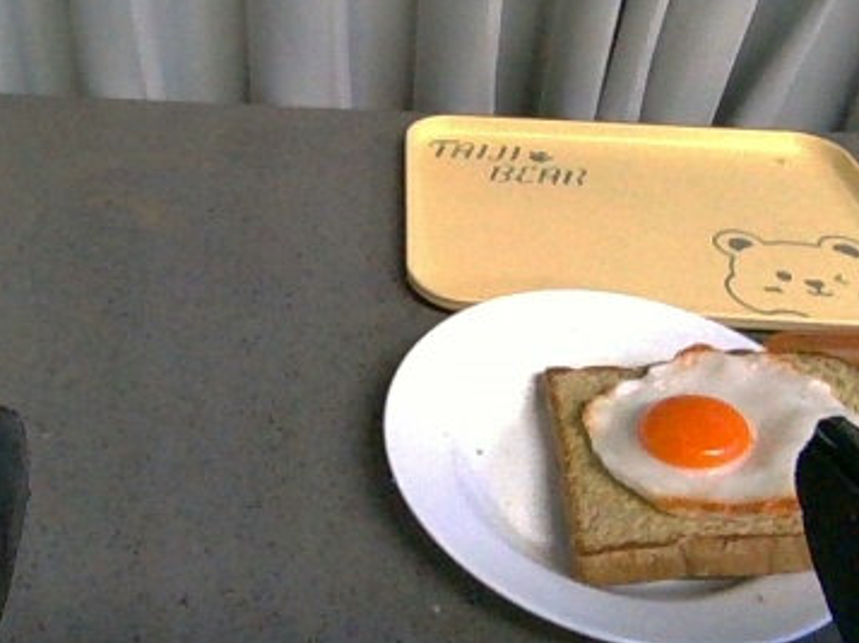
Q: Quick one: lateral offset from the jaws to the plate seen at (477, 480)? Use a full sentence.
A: The TCP must translate sideways to align with the plate seen at (477, 480), by 5.9 centimeters right.
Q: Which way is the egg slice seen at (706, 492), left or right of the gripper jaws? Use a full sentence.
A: To bring the tool in line with the egg slice seen at (706, 492), nudge it right.
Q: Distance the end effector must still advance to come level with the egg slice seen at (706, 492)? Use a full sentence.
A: The axial distance from the jaws to the egg slice seen at (706, 492) is 19.4 centimeters.
